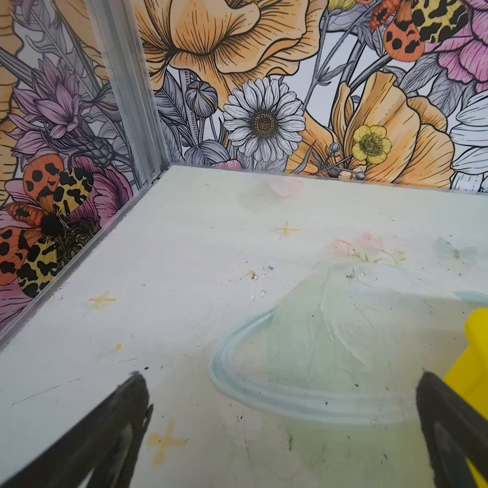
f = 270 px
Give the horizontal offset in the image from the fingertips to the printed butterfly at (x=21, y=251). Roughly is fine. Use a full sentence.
With respect to the gripper tips, the lateral displacement of the printed butterfly at (x=21, y=251) is 11 inches to the left.
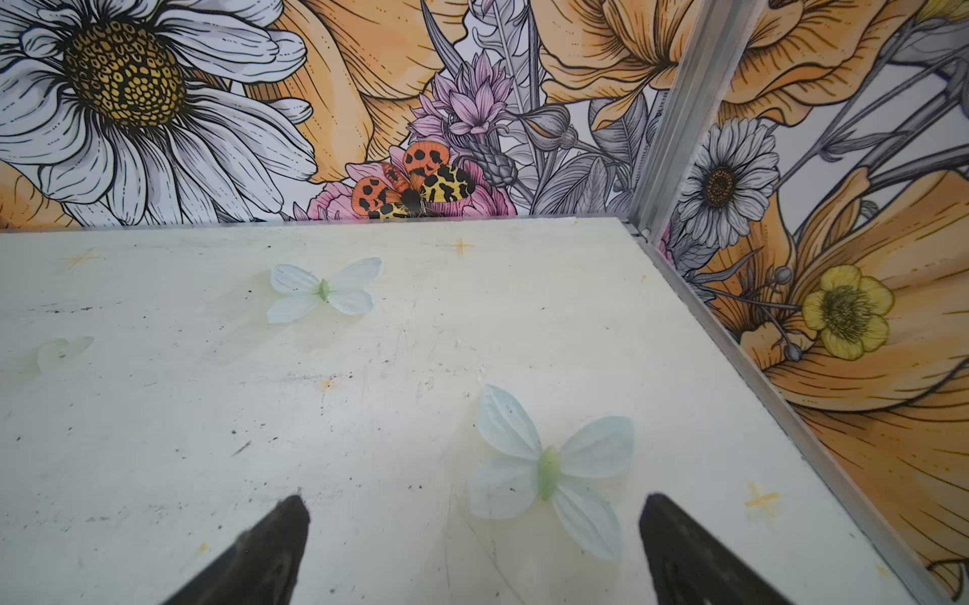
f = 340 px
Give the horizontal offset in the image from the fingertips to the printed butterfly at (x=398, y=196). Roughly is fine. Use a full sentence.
With respect to the gripper tips, the lateral displacement of the printed butterfly at (x=398, y=196) is 4 inches to the left.
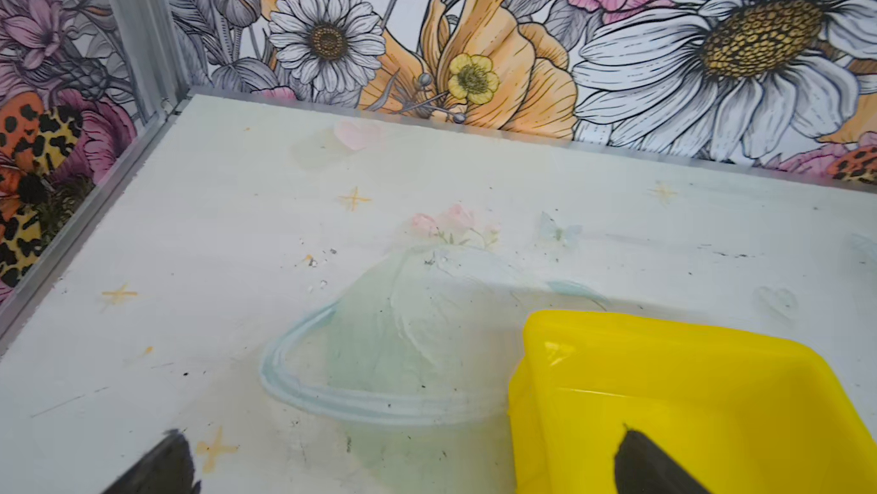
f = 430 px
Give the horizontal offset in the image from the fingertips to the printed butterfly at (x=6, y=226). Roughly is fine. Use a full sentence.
With respect to the gripper tips, the lateral displacement of the printed butterfly at (x=6, y=226) is 13 inches to the left.
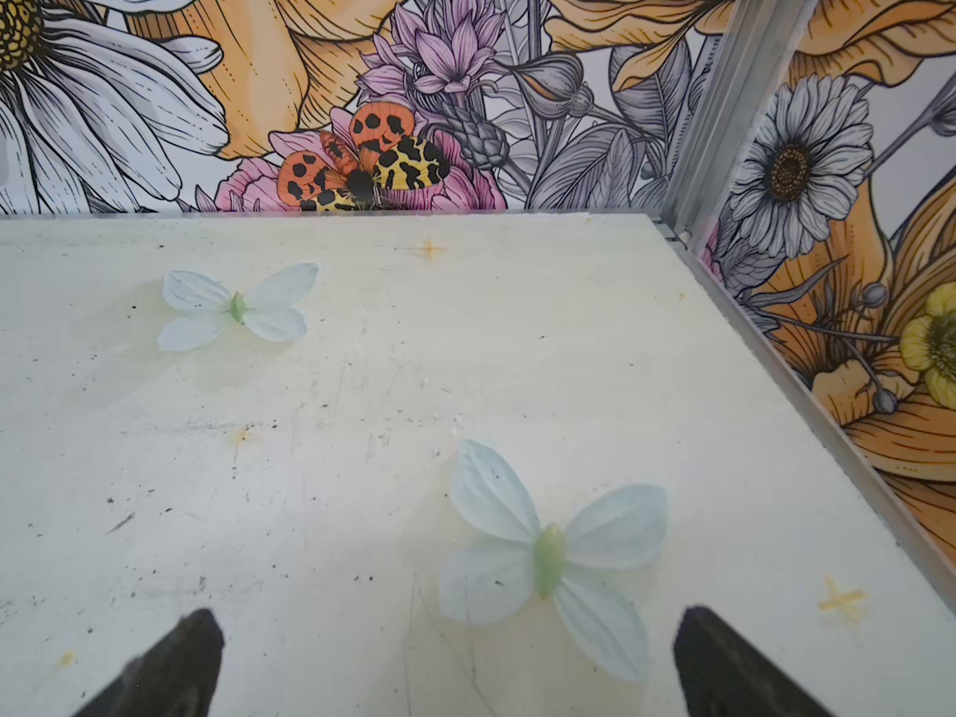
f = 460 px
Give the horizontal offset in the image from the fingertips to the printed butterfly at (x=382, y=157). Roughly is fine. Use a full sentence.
With respect to the gripper tips, the lateral displacement of the printed butterfly at (x=382, y=157) is 2 inches to the left.
